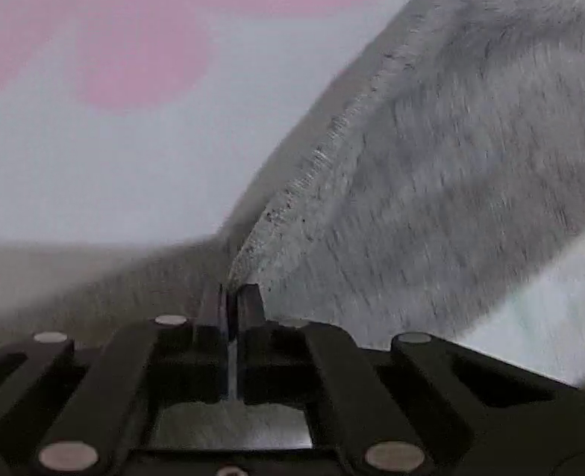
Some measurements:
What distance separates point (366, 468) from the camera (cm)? Approx. 5.9 cm.
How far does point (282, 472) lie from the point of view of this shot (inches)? Approx. 2.4 in.
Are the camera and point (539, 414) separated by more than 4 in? No.
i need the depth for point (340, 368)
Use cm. Approx. 8.4 cm.
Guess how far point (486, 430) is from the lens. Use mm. Approx. 65 mm.
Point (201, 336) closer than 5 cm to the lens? No.
